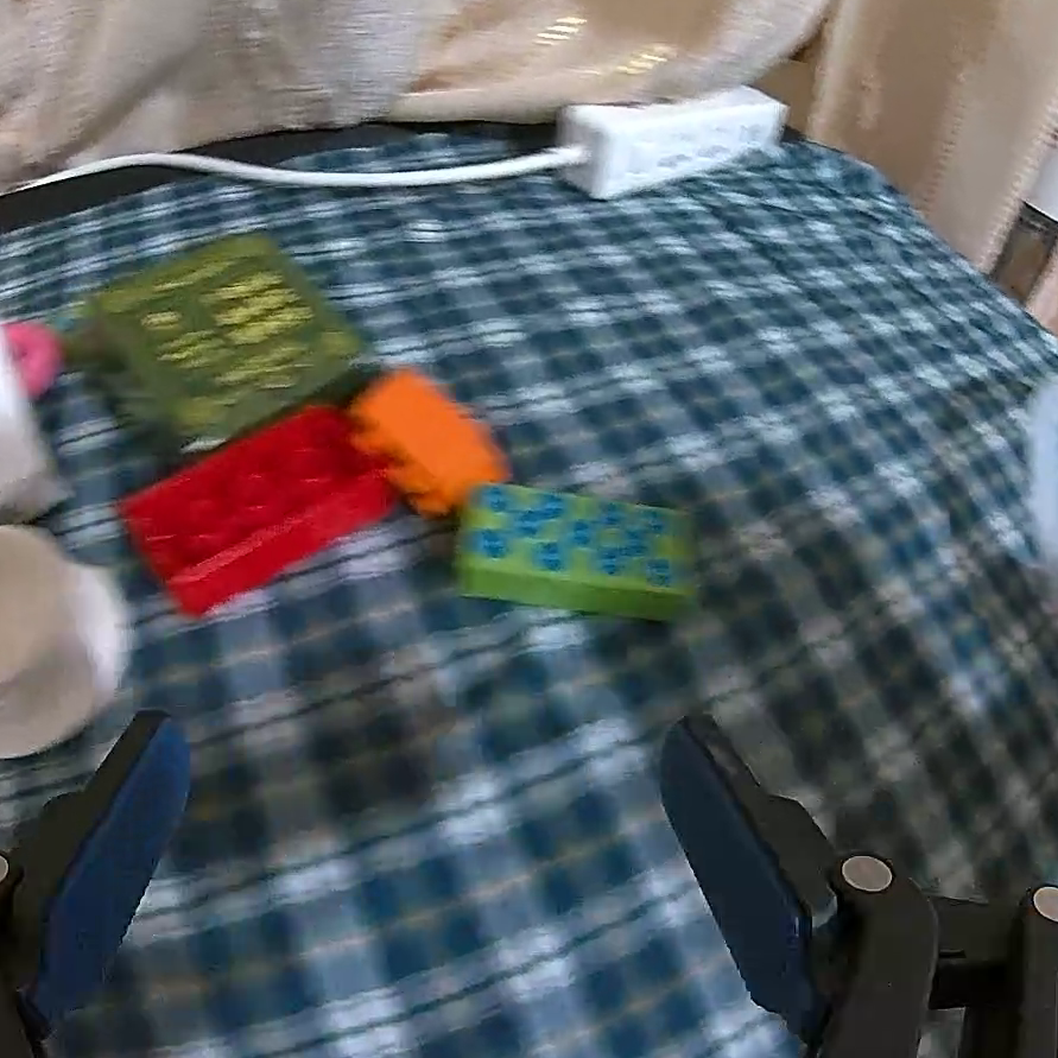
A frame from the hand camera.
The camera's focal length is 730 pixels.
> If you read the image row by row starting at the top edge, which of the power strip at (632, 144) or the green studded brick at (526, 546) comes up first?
The power strip
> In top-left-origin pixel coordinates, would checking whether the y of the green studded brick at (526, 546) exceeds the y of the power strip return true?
Yes
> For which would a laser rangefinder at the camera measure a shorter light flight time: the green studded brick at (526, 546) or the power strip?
The green studded brick
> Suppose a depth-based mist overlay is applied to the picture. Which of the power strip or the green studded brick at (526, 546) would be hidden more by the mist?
The power strip
